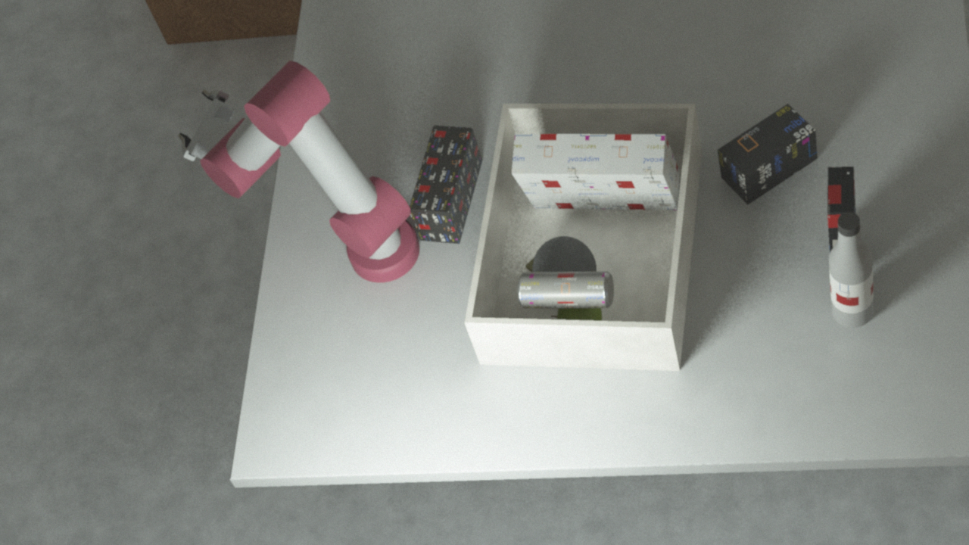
The bottle at (851, 275) sits two hundred fifty-nine centimetres from the camera.
Pixel (112, 523) lies at roughly three hundred eighty-four centimetres from the camera.
The bottle at (851, 275) and the box at (768, 154) sit about thirty centimetres from each other.
